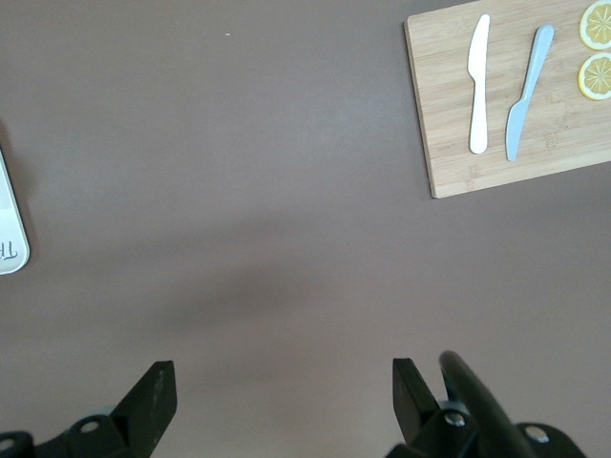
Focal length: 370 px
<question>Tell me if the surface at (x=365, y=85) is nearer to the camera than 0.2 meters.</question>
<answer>No.</answer>
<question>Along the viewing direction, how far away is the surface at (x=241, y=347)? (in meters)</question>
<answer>About 0.546 meters.</answer>
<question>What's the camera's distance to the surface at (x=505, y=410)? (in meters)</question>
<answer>It's 0.577 meters away.</answer>
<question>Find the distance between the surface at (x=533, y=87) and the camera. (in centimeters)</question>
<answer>Estimated at 47.9 centimeters.</answer>
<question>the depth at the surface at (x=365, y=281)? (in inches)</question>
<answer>It's roughly 21.0 inches from the lens.</answer>
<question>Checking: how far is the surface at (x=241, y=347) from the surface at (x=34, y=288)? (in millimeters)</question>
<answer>The distance is about 306 millimeters.</answer>
